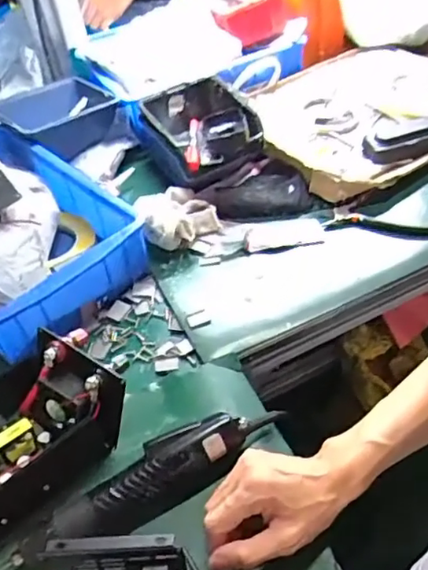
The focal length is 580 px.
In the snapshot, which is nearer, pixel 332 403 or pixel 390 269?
pixel 390 269

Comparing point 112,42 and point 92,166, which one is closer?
point 92,166

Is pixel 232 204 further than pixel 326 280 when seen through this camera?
Yes

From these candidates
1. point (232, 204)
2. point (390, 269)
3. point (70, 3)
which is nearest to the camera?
point (390, 269)

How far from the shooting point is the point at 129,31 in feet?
2.936

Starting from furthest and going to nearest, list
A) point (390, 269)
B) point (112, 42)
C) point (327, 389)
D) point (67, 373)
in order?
point (327, 389) → point (112, 42) → point (390, 269) → point (67, 373)

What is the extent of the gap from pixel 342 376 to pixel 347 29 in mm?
644

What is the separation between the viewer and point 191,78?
38.48 inches

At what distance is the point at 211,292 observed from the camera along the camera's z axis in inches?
25.05

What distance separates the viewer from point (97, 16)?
1.388m

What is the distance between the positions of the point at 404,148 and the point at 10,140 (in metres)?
0.488

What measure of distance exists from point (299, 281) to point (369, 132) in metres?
0.249

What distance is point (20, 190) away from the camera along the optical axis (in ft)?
2.204

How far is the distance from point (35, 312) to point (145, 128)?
327 mm

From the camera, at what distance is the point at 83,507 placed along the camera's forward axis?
469 mm

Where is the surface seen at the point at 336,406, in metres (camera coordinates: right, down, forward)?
(0.258, 0.257, 1.186)

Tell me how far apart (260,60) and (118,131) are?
215 millimetres

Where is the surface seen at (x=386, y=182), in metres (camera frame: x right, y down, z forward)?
(0.211, -0.124, 0.701)

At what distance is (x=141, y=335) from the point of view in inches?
24.63

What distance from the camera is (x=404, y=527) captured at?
93.1cm

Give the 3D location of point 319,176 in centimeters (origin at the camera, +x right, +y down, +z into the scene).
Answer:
(12.6, -12.9, 69.2)

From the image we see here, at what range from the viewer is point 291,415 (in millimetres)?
1187

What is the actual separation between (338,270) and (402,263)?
0.072 meters
